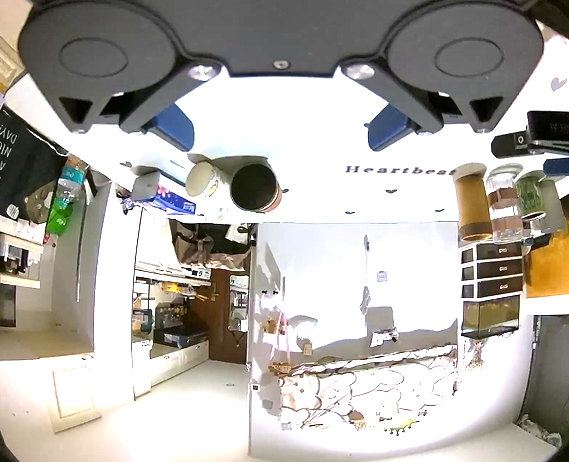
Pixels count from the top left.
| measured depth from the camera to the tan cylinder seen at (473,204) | 41.4 centimeters |
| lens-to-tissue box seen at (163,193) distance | 45.6 centimeters |
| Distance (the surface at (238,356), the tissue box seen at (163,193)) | 338.2 centimeters |
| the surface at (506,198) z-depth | 39.5 centimeters |
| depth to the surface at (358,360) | 117.7 centimeters |
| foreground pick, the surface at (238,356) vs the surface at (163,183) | The surface at (163,183) |
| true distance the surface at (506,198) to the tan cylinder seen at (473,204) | 8.6 centimeters |
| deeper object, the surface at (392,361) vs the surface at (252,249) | The surface at (252,249) |
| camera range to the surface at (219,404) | 191.4 centimeters |
